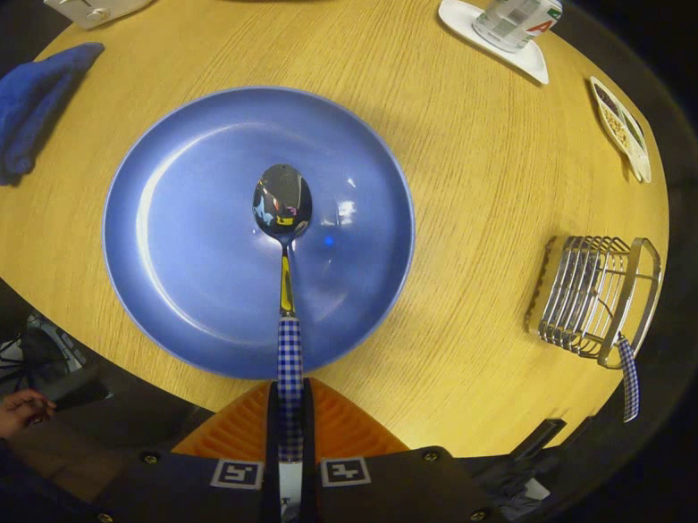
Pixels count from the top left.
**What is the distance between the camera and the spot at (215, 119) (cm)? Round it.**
17 cm.

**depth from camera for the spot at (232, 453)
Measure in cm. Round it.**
7 cm.

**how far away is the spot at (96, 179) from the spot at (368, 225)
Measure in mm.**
238 mm.

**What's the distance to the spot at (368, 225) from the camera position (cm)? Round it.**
20 cm.

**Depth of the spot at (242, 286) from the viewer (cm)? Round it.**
19 cm.

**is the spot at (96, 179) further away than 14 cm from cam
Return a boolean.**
True

